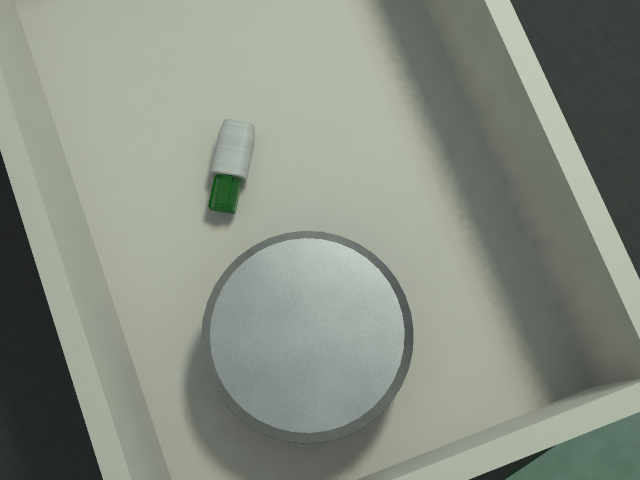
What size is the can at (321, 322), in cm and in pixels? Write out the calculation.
Actual span ≈ 8.4 cm
Edge pixels: (232, 412), (382, 262)
Span in the image = sqrt((382 - 232)^2 + (412 - 262)^2) = 212 px
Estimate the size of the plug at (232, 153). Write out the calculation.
Actual span ≈ 4.1 cm
Edge pixels: (221, 211), (239, 121)
Span in the image = sqrt((239 - 221)^2 + (211 - 121)^2) = 92 px
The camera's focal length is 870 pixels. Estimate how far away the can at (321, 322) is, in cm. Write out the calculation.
Depth = focal length * actual span / span in the image = 870 * 8.4 / 212 = 34.5 cm
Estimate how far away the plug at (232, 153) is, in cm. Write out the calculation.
Depth = focal length * actual span / span in the image = 870 * 4.1 / 92 = 38.8 cm
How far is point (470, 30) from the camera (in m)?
0.362
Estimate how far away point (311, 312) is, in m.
0.345
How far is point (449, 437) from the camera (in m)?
0.368
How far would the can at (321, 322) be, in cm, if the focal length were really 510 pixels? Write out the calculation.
Depth = focal length * actual span / span in the image = 510 * 8.4 / 212 = 20.2 cm
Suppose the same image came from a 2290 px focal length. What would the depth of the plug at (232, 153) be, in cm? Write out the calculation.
Depth = focal length * actual span / span in the image = 2290 * 4.1 / 92 = 102.1 cm
